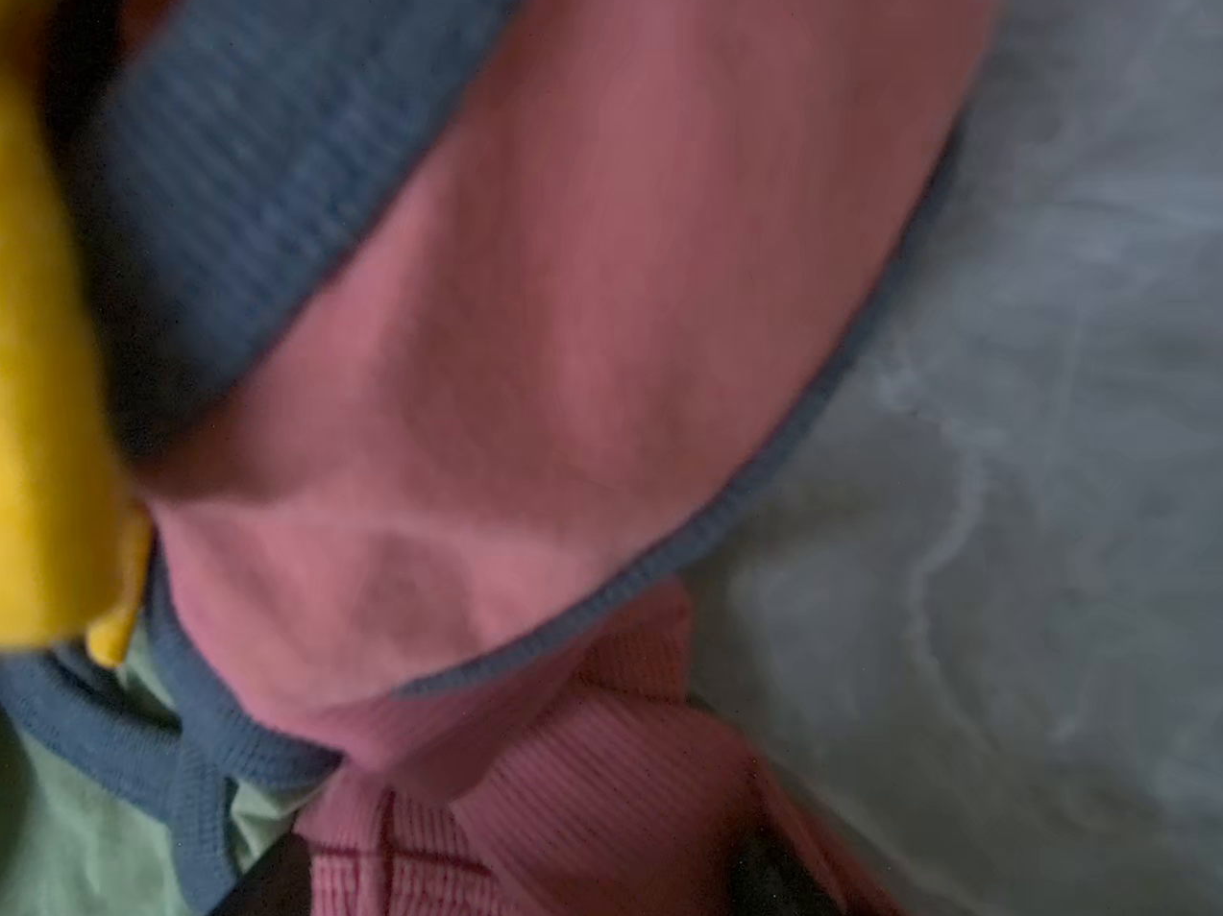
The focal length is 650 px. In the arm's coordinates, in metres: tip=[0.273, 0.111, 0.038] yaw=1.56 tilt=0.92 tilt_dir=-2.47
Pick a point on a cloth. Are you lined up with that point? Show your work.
Cloth: pixel (550, 320)
Spot straight below the gripper: (513, 868)
Error right in the image ≈ 0.038 m
Error up in the image ≈ 0.053 m
Image right, in the arm's axes = (cos(yaw), sin(yaw)) = (cos(1.56), sin(1.56)) = (0.011, 1.000)
Image up, in the arm's axes = (-sin(yaw), cos(yaw)) = (-1.000, 0.011)
Move = error right × image right + error up × image up = 0.038 × (0.011, 1.000) + 0.053 × (-1.000, 0.011) = (-0.053, 0.039) m
Goal = tip + move = (0.273, 0.111) + (-0.053, 0.039) = (0.220, 0.150) m
Distance to move = √((-0.053)² + 0.039²) = 0.066 m
Lined up (within 0.02 m)? 0.066 ≥ 0.02, so no
